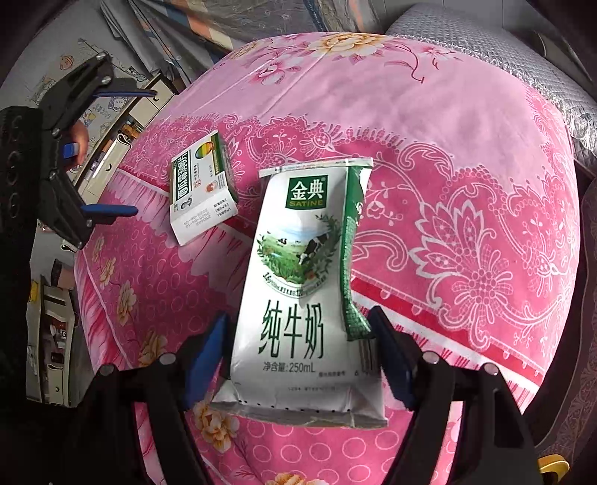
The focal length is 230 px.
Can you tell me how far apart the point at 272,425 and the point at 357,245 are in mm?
132

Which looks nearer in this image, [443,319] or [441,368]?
[441,368]

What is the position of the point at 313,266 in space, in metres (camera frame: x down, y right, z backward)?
(0.006, 0.007, -0.111)

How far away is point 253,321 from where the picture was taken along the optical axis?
0.10 meters

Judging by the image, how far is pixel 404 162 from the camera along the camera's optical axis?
15.1 cm

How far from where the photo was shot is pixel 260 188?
0.19m

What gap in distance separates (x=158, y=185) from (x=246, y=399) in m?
0.29

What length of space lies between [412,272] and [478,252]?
0.158 feet

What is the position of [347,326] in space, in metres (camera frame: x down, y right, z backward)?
(0.031, 0.021, -0.094)

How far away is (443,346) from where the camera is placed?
10.2 centimetres

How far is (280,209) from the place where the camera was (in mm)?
133

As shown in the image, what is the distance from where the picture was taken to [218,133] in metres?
0.21

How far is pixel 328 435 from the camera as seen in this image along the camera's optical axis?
4.15 inches

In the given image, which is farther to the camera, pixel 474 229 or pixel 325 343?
pixel 474 229

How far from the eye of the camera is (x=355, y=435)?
0.330ft

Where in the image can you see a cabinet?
[111, 123]

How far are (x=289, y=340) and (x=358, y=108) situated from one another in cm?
21.0

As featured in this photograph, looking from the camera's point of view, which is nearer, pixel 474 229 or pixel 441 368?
pixel 441 368

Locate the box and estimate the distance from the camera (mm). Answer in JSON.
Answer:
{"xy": [201, 190], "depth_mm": 183}
